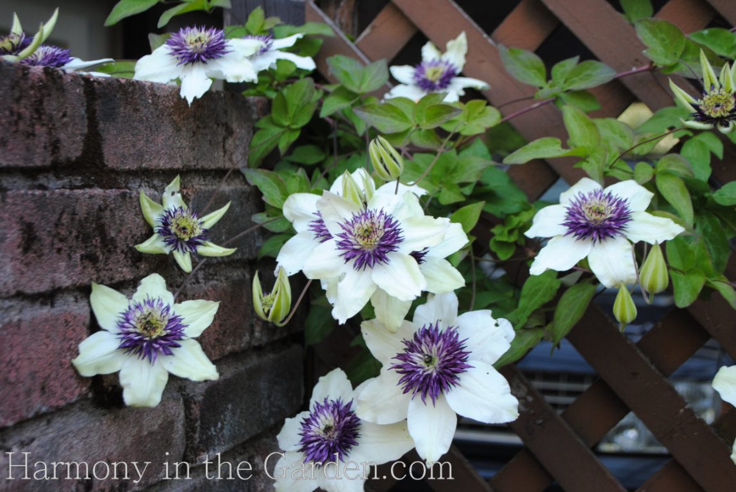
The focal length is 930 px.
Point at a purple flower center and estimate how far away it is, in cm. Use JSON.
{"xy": [431, 362], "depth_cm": 49.6}
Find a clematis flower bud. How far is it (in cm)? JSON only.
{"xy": [273, 299], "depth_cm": 50.0}
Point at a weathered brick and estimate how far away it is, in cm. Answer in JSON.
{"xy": [242, 400], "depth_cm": 57.6}
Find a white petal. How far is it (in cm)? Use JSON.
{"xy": [483, 396], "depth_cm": 48.5}
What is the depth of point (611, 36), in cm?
62.6
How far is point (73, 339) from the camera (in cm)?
46.1
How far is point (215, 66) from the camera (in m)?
0.54
